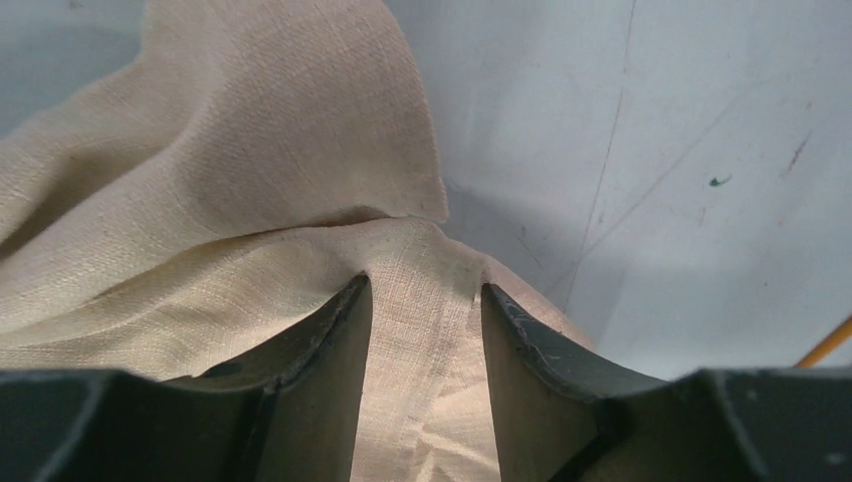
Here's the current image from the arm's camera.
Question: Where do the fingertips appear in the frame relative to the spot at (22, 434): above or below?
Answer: above

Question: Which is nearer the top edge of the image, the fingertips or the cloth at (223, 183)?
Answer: the cloth at (223, 183)

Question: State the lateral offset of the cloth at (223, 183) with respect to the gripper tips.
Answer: left 1.7 inches

